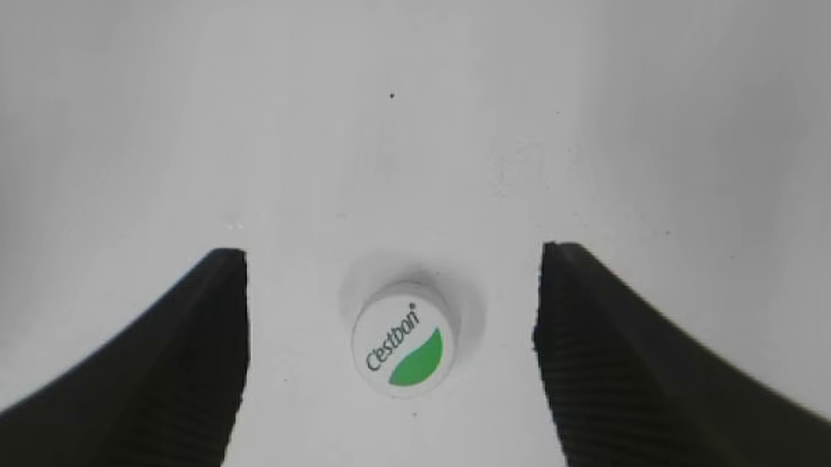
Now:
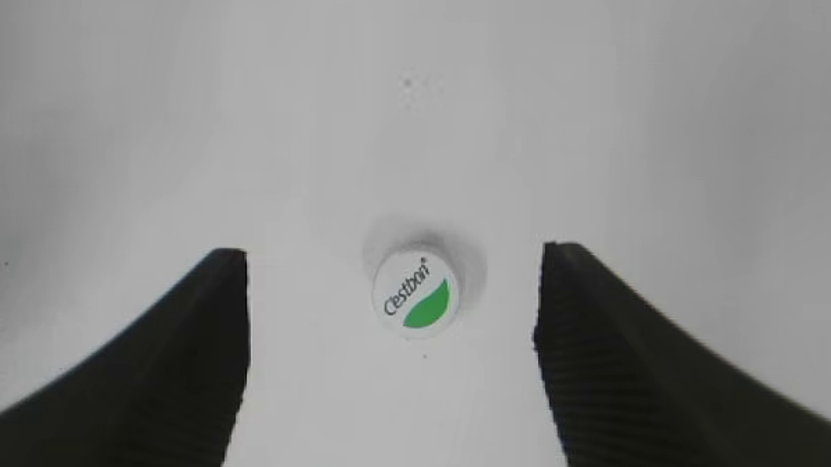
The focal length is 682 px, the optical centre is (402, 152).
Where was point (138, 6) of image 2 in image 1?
[74, 14]
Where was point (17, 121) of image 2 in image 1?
out of view
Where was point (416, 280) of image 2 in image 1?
[403, 330]
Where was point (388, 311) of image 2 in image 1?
[371, 366]
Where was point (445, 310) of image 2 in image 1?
[438, 364]
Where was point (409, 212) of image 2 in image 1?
[393, 248]
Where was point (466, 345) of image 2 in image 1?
[463, 401]
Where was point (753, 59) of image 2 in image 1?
[792, 63]
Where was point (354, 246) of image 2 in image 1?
[331, 288]
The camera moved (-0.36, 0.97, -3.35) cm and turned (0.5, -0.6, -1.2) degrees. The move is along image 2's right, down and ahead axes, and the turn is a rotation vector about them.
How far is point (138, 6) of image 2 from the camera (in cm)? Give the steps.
In image 1: (74, 14)
Lens distortion: small
Without the rotation = (74, 14) rotated by (-0.5, 0.6, 1.2) degrees = (86, 14)
Parallax in x = 86 - 138 = -52 px
Pixels from centre = 86 - 402 = -316 px
Depth = (focal length * move right - pixels from centre * move ahead) / parallax = (682 * (-0.36) - (-316) * (-3.35)) / (-52) = (-245.52 - 1058.6) / (-52) = -1304.12 / (-52) = 25.1 cm
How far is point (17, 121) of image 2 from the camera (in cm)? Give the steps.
In image 1: out of view, so can't triangulate
Estimated depth ≈ 25.6 cm
